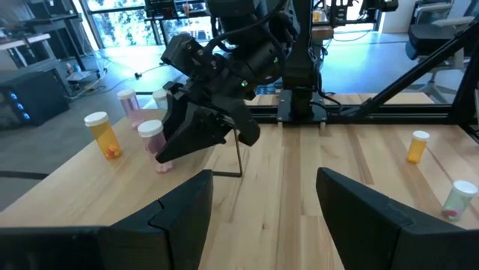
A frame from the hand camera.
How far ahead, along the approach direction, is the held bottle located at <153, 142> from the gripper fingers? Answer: 17.7 cm
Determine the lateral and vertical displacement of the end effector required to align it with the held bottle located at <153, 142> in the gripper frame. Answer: 11.8 cm left / 5.1 cm down
